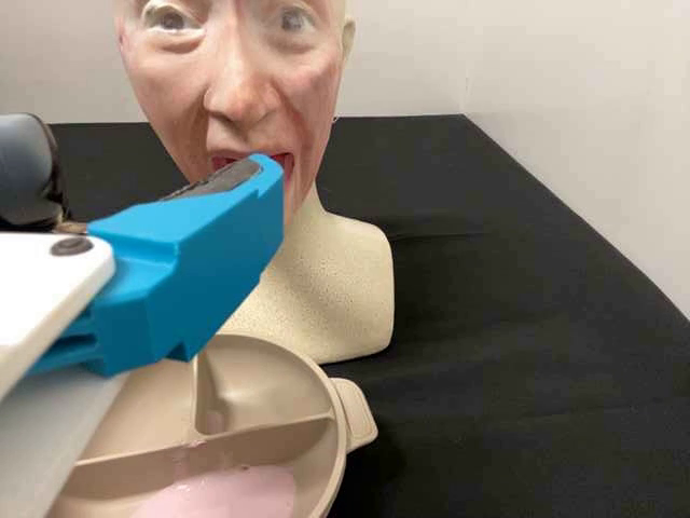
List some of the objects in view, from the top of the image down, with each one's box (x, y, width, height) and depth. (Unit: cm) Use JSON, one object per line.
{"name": "mannequin head", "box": [115, 0, 240, 222], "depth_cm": 22.6}
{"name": "beige divided plate", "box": [49, 336, 328, 182], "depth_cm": 32.9}
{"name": "pink yogurt", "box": [133, 466, 162, 52], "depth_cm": 27.7}

